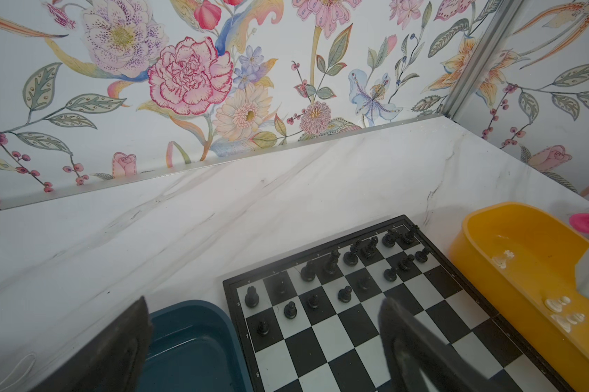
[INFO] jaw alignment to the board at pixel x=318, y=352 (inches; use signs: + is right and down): [2.4, 7.5]
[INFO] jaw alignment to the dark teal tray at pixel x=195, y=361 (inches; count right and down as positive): [-3.0, 7.9]
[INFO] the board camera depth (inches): 10.2
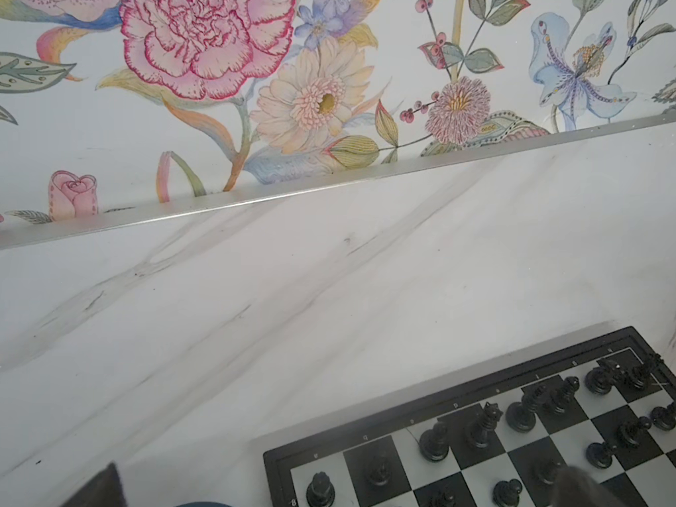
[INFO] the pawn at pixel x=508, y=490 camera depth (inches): 10.8
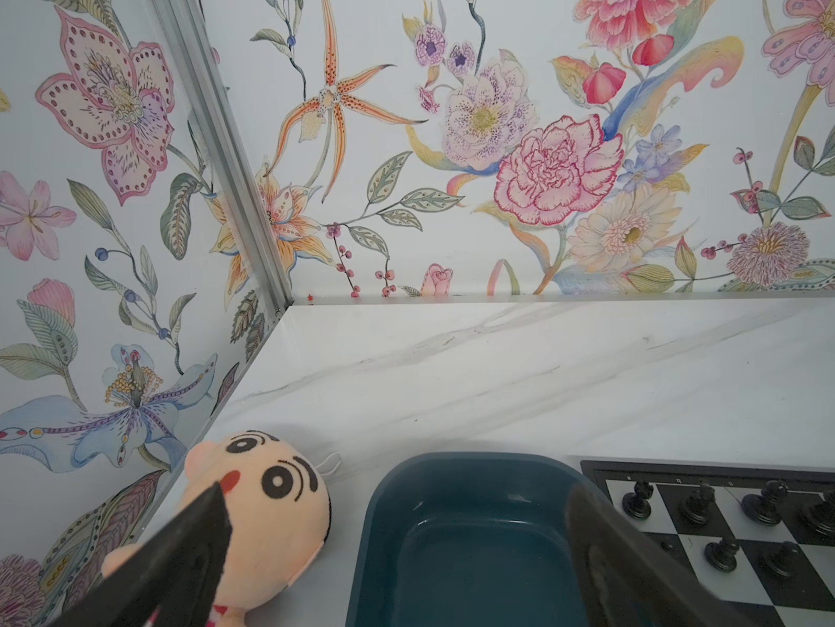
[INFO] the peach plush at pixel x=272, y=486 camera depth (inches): 9.7
